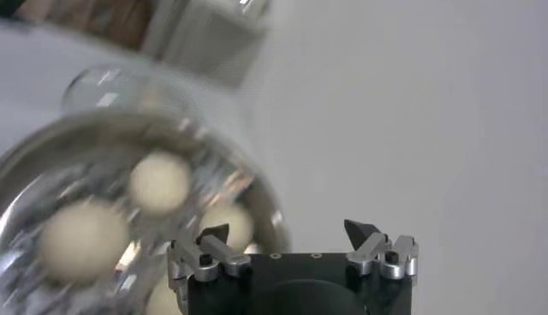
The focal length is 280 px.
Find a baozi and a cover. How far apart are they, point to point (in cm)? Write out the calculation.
Baozi: pixel (160, 181), depth ≈ 34.8 cm
Cover: pixel (111, 86), depth ≈ 63.0 cm
Gap across the image ≈ 29.9 cm
Depth gap = 63.0 − 34.8 = 28.2 cm
Distance = √(gap across the image² + depth gap²) = √(29.9² + 28.2²) = 41.1 cm
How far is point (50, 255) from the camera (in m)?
0.258
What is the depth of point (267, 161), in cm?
77.0
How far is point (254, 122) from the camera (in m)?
0.844
